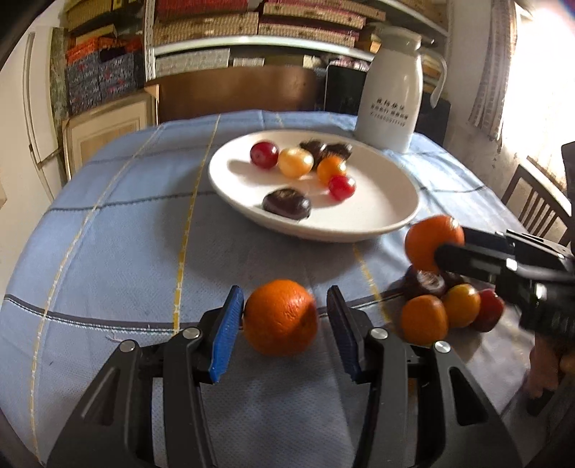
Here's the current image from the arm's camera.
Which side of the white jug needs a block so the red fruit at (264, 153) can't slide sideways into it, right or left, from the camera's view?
left
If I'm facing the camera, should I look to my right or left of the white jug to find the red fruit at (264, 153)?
right
